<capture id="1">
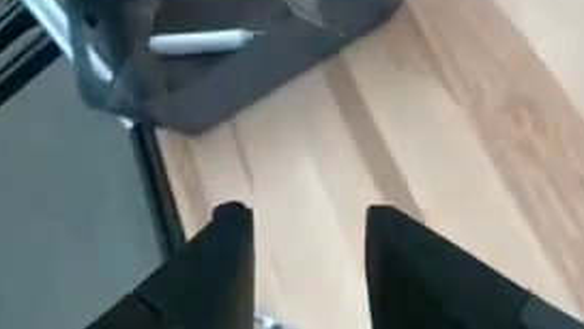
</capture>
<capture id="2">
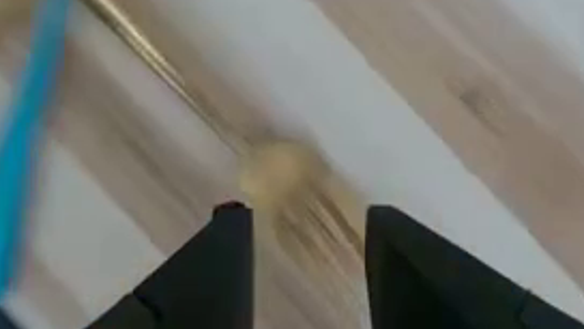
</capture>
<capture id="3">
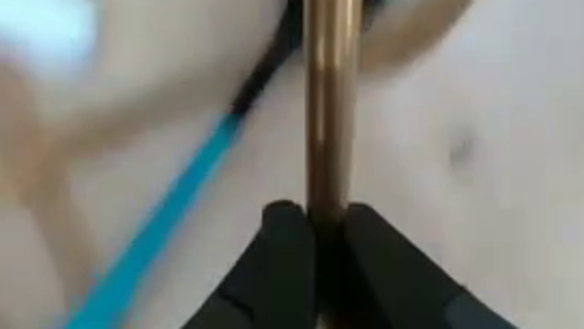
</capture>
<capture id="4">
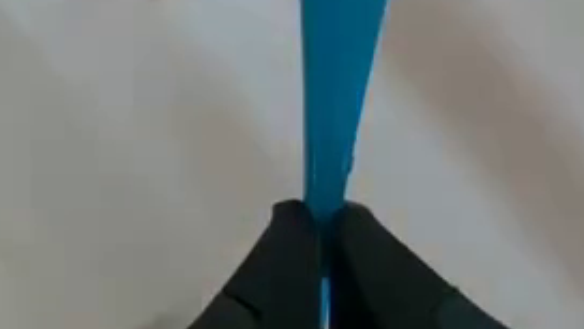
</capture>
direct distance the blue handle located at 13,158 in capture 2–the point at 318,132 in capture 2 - 9 cm
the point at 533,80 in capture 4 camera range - 24 cm
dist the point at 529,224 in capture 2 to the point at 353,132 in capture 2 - 6 cm
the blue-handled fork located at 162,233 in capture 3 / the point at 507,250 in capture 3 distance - 8 cm
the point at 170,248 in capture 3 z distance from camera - 16 cm
